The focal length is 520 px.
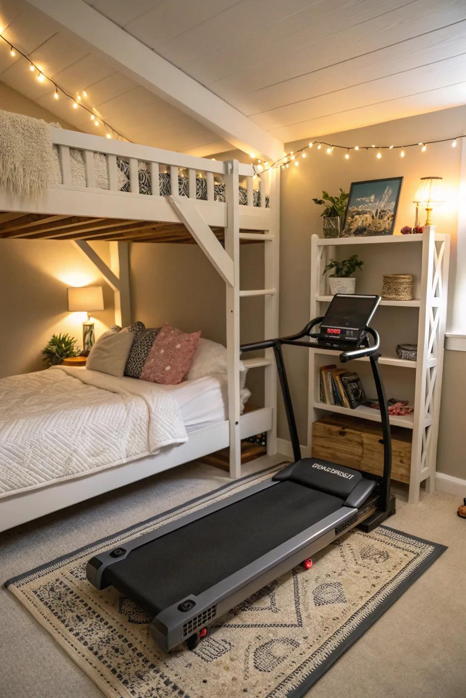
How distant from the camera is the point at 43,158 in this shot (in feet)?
7.71

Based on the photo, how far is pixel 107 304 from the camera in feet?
16.9

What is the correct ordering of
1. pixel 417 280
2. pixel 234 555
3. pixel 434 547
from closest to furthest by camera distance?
pixel 234 555, pixel 434 547, pixel 417 280

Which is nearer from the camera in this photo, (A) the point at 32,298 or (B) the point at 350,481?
(B) the point at 350,481

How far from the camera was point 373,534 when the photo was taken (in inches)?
107

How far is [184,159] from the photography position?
9.92ft

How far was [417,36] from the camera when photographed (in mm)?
2461

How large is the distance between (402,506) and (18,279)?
11.6 feet

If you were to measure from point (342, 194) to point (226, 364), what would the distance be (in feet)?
4.55

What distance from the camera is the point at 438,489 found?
325cm

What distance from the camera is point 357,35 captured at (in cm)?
256

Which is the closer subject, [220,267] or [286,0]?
[286,0]

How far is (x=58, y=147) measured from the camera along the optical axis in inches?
97.4

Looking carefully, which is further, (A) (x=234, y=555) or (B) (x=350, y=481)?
(B) (x=350, y=481)

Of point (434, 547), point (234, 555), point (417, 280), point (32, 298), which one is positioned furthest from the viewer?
point (32, 298)

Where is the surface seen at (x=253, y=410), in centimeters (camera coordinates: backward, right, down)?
(-385, 15, 45)

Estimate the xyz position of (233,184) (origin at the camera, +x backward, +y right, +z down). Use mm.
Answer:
(-3275, 4, -1035)

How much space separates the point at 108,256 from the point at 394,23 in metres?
3.32

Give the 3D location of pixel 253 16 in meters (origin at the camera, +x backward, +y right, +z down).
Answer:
(-2.60, 0.10, -1.67)

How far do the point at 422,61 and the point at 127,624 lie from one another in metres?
2.94

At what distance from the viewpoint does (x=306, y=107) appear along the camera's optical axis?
326 cm

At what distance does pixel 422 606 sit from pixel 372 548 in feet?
1.44

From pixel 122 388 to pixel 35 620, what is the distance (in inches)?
60.7
